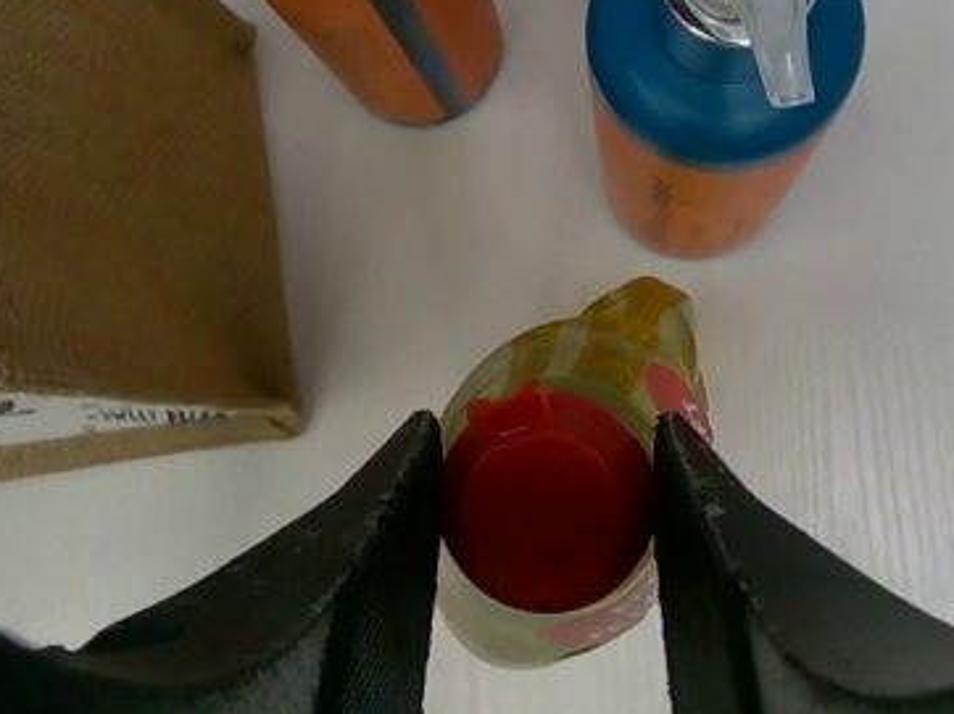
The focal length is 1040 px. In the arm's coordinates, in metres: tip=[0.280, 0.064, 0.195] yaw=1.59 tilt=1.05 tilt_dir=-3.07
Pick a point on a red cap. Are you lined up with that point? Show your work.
Red cap: pixel (549, 472)
Where the gripper would land, going straight down: (548, 430)
Error right in the image ≈ 0.002 m
Error up in the image ≈ -0.006 m
Image right, in the arm's axes = (cos(yaw), sin(yaw)) = (cos(1.59), sin(1.59)) = (-0.019, 1.000)
Image up, in the arm's axes = (-sin(yaw), cos(yaw)) = (-1.000, -0.019)
Move = error right × image right + error up × image up = 0.002 × (-0.019, 1.000) + (-0.006) × (-1.000, -0.019) = (0.006, 0.002) m
New position = tip + move = (0.280, 0.064) + (0.006, 0.002) = (0.286, 0.066) m
Distance to move = √(0.006² + 0.002²) = 0.006 m
Lined up (within 0.02 m)? 0.006 < 0.02, so yes
